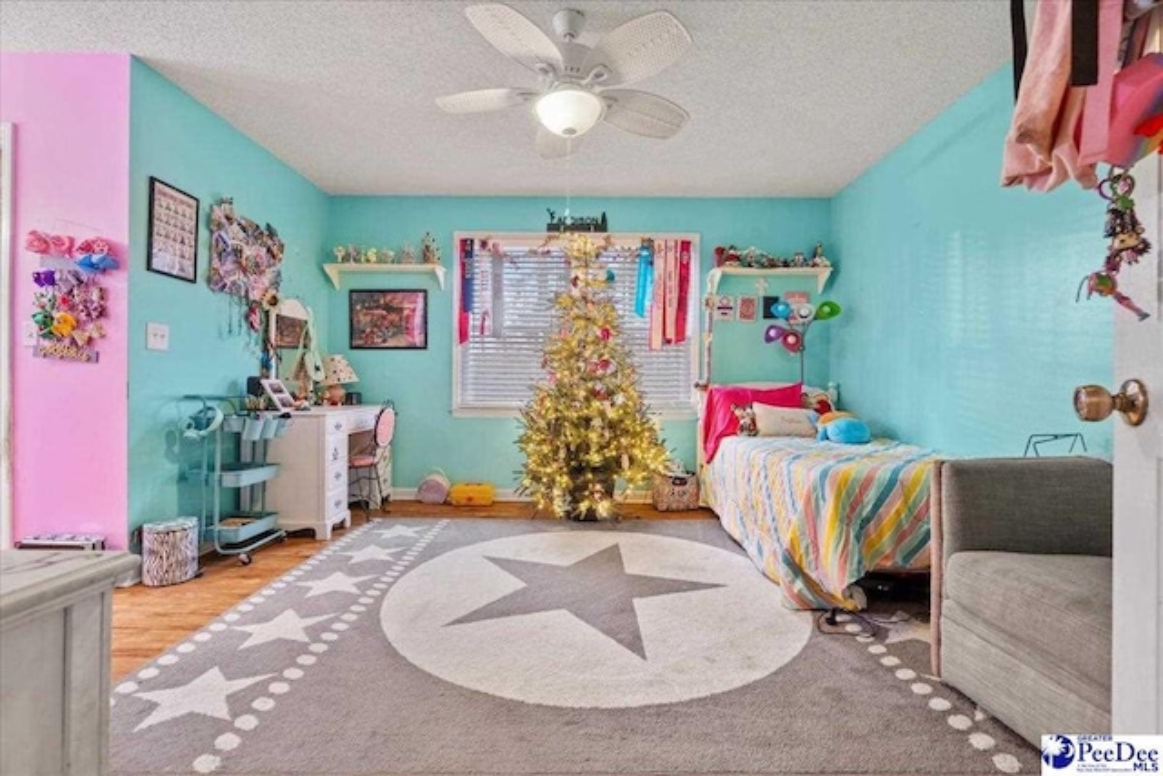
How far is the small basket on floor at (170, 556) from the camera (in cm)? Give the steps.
Edges: (170, 519), (170, 586)
Physical size ≈ 31.2 cm
Size in pixels = 586 - 519 = 67 px
Focal length ≈ 590 px
Distance = focal length * physical size / size in pixels = 590 * 31.2 / 67 = 274.7 cm
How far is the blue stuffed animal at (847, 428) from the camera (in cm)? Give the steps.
Edges: (817, 426), (871, 431)
Physical size ≈ 31.9 cm
Size in pixels = sqrt((871 - 817)^2 + (431 - 426)^2) = 54 px
Distance = focal length * physical size / size in pixels = 590 * 31.9 / 54 = 348.5 cm
